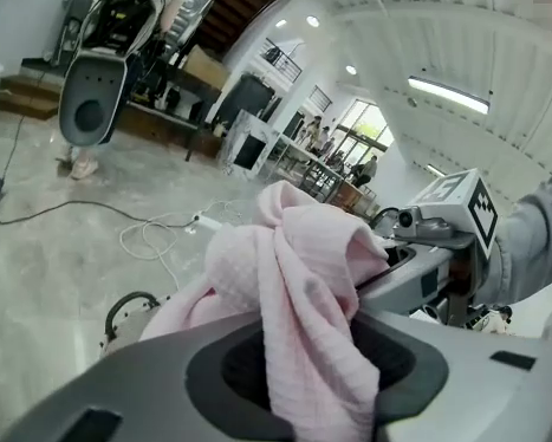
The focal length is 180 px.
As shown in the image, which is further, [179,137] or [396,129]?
[396,129]

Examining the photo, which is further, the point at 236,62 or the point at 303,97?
the point at 303,97

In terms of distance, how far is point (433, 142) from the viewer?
304.5 centimetres

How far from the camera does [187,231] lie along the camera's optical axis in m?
1.125

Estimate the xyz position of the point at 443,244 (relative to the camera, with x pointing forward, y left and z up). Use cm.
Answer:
(10.0, -12.8, -1.9)

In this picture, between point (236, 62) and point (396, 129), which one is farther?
point (396, 129)

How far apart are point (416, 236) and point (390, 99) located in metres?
4.322

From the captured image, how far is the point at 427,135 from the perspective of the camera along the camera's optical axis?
2.999 m

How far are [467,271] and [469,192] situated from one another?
0.067 m

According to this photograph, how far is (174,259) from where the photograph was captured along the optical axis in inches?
35.60

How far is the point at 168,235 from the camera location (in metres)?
1.008

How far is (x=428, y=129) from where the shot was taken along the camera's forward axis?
2.762 metres

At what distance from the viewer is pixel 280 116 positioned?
2472mm

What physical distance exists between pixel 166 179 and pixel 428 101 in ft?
13.108

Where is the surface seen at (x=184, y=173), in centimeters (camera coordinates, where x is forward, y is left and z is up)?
(171.7, 91.4, 46.7)

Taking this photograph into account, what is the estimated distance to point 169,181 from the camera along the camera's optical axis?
4.775 feet

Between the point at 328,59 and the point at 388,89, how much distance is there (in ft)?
5.315
